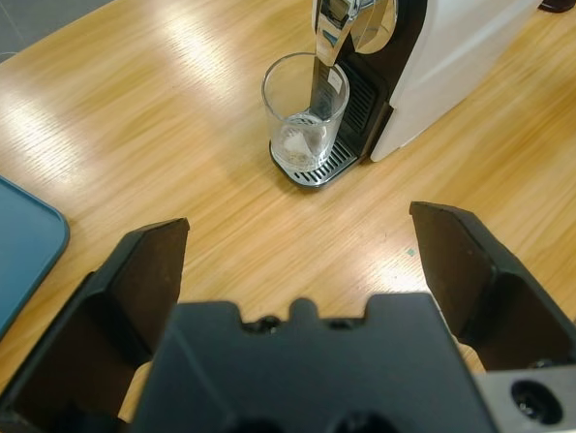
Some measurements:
Query: which is nearer, the drip tray located at [318, 168] or pixel [459, 111]
Result: the drip tray located at [318, 168]
Query: Which one is more distant from the lens: the teal tray located at [13, 252] or the white coffee machine located at [463, 47]?
Result: the teal tray
Query: What depth does the camera see pixel [218, 54] at?
Result: 15.7 in
Query: What's the camera depth reading for pixel [288, 107]?
Result: 12.6 in
